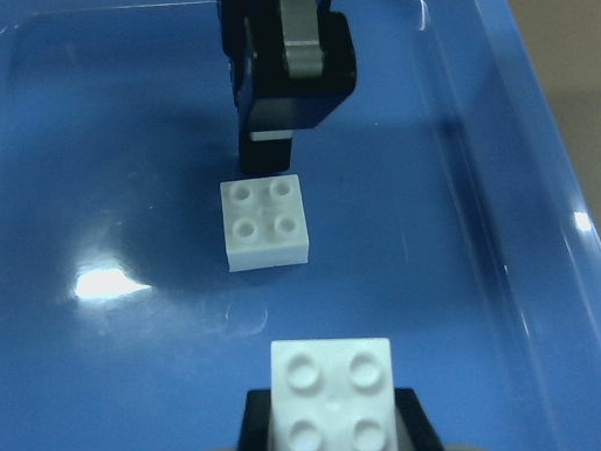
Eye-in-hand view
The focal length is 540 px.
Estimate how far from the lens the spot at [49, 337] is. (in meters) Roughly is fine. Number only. 0.21
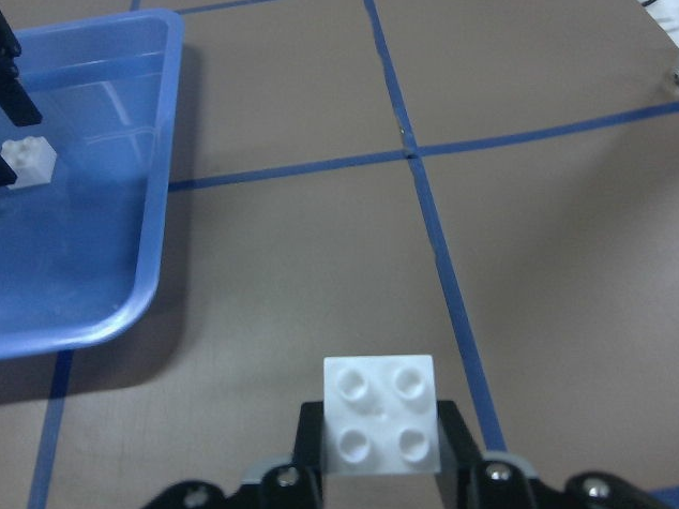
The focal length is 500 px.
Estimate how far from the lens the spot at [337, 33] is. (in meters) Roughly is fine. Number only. 0.46
